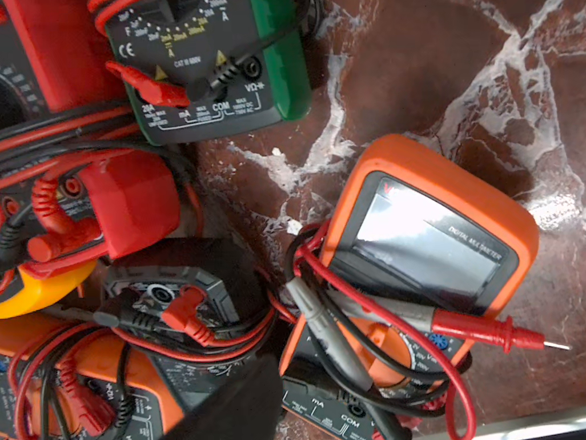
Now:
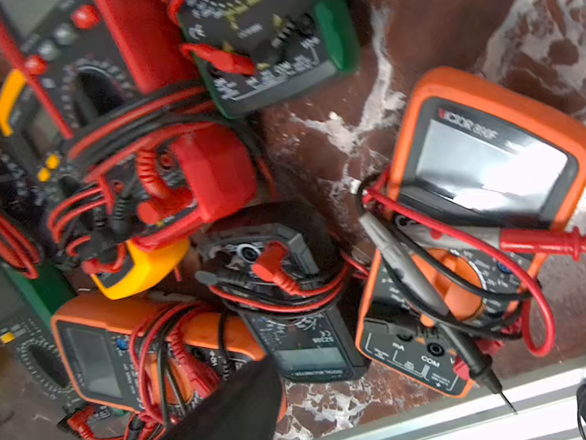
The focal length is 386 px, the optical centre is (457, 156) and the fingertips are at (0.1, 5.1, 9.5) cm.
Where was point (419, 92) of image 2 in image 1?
[365, 163]
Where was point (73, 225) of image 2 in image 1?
out of view
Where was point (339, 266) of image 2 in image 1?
[264, 311]
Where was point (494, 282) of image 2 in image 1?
[423, 356]
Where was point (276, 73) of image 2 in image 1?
[213, 111]
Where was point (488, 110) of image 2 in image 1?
[434, 194]
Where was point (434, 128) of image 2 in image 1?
[377, 202]
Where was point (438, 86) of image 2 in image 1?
[386, 161]
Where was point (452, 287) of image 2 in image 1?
[377, 360]
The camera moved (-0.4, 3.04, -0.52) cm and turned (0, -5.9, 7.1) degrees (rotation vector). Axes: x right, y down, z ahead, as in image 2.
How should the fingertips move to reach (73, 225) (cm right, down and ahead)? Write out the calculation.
Same point in image 1: out of view, so can't triangulate
Depth by eye ~ 22.8 cm
Right of the camera ~ -22.7 cm
Down from the camera ~ 3.8 cm
Offset = (right, down, depth) - fingertips = (-22.7, 3.8, 22.8) - (0.1, 5.1, 9.5) = (-22.8, -1.3, 13.3) cm
Is that point where the fingertips would close? no
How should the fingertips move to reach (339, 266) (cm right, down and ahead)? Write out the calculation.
Same point in image 1: (264, 311)
Lens distortion: small
With the camera's turn undone = (264, 311) rotated by (0, 5.9, -7.1) degrees = (331, 324)
Parallax in y = 324 - 266 = 58 px
Pixels from centre = 324 - 156 = 168 px
Depth = (focal length * move down - pixels from centre * move ahead) / parallax = (386 * 3.04 - 168 * (-0.52)) / 58 = (1173.44 - (-87.36)) / 58 = 1260.8 / 58 = 21.7 cm
Right of the camera ~ -6.6 cm
Down from the camera ~ 5.7 cm
Offset = (right, down, depth) - fingertips = (-6.6, 5.7, 21.7) - (0.1, 5.1, 9.5) = (-6.7, 0.6, 12.2) cm
Is that point where the fingertips would close? no
